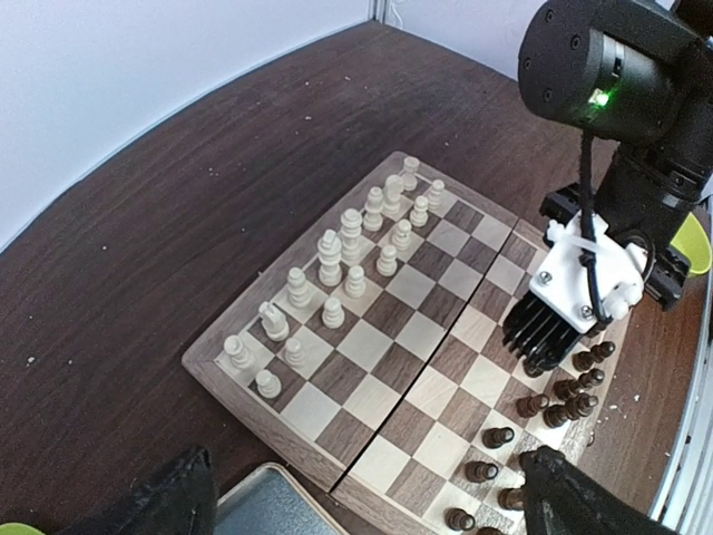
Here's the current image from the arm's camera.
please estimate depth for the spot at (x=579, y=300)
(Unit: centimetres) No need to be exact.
It's roughly 15 centimeters from the lens.
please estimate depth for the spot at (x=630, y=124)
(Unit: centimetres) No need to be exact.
It's roughly 12 centimeters from the lens.
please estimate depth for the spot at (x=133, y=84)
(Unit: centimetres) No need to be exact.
It's roughly 38 centimeters from the lens.
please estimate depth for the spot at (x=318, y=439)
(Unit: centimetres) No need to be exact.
It's roughly 23 centimeters from the lens.
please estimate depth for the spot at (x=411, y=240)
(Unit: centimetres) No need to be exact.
It's roughly 32 centimeters from the lens.
